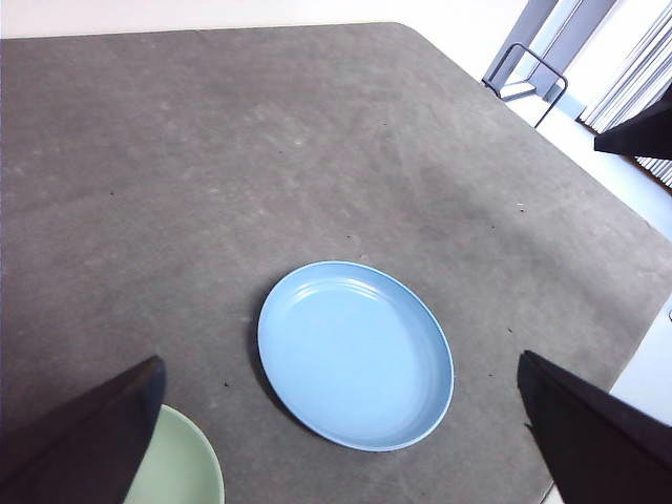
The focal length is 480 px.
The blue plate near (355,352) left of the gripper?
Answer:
no
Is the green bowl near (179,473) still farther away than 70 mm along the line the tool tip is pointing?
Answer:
yes
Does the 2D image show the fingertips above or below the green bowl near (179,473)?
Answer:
above
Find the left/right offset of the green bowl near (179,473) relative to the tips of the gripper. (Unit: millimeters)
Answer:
left: 120 mm
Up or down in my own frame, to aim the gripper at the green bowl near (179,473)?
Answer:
down
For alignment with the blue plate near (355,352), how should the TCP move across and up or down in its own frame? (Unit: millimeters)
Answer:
right: 10 mm, then down: 188 mm
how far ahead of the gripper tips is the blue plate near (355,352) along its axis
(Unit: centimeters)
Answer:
approx. 30.4 cm
